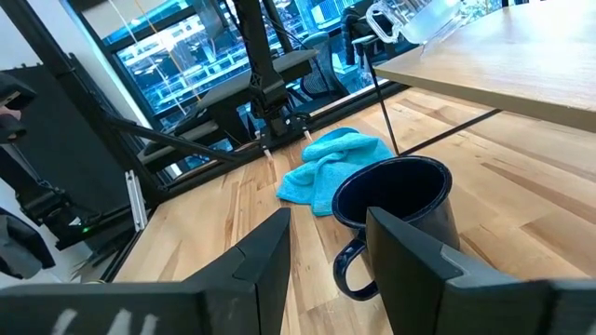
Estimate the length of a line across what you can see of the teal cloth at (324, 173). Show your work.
True size: about 16.4 cm
Edges: (294, 202), (366, 135)
Apparent size = sqrt((366 - 294)^2 + (202 - 135)^2) = 98 px
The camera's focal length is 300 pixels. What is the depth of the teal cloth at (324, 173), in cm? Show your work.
Depth = focal length * true size / apparent size = 300 * 16.4 / 98 = 50.2 cm
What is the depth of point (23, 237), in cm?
232.2
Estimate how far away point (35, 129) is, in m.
2.64
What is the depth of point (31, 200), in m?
0.71
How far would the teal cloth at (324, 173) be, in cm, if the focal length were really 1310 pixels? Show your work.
Depth = focal length * true size / apparent size = 1310 * 16.4 / 98 = 219.2 cm
